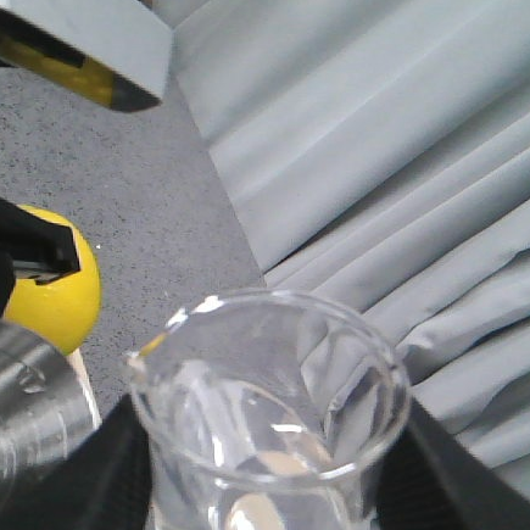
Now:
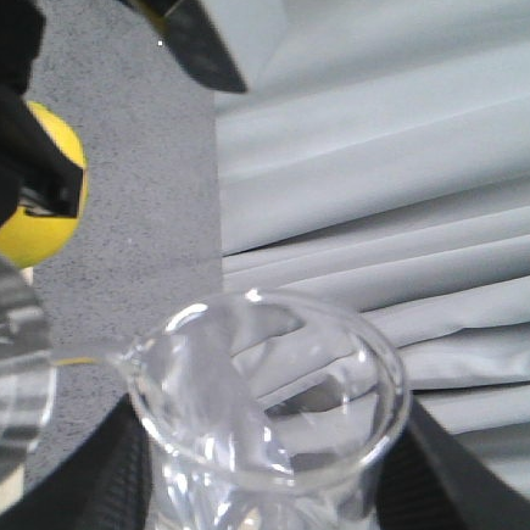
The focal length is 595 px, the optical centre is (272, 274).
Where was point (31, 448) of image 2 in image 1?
hidden
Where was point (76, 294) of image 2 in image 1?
hidden
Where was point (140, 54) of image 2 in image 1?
[114, 120]
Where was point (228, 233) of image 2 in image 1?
[259, 250]
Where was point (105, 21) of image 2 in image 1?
[70, 104]
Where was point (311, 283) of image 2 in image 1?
[353, 266]
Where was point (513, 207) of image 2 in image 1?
[522, 115]
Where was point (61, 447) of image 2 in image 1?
hidden
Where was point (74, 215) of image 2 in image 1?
moved
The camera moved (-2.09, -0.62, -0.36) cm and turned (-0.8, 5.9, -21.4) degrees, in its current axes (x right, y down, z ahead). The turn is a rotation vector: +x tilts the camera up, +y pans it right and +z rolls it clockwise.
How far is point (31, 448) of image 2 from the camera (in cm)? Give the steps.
In image 1: hidden, so can't triangulate
Estimated depth ~ 12.1 cm
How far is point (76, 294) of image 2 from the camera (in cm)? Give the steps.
In image 1: hidden, so can't triangulate
Estimated depth ~ 42.8 cm
